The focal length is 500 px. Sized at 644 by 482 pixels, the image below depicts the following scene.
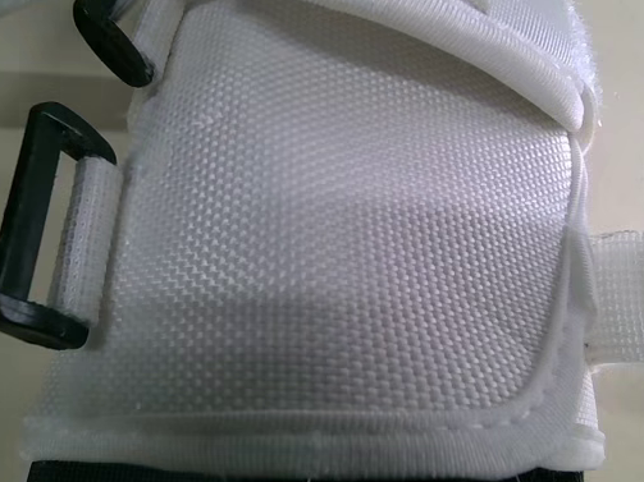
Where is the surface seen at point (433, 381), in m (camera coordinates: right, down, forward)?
(0.017, 0.021, 0.076)

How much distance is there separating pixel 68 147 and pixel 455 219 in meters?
0.063

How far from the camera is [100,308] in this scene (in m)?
0.082

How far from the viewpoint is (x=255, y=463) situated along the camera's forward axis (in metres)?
0.074

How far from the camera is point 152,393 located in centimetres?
7.9

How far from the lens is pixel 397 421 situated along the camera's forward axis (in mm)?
75

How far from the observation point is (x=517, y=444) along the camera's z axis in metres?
0.077

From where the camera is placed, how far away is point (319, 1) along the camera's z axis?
3.06 inches

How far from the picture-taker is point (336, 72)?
8.1cm

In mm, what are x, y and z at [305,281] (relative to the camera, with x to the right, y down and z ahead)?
(-3, 6, 78)

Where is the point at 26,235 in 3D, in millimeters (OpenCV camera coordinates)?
(-45, -1, 74)

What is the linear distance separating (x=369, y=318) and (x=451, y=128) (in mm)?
34

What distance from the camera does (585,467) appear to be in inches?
3.37

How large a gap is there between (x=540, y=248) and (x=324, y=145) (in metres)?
0.039

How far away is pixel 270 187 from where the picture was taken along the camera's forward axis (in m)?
0.078

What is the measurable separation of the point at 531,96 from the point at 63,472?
0.100m

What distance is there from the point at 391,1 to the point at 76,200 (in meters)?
0.059

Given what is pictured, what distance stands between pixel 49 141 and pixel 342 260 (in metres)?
0.050
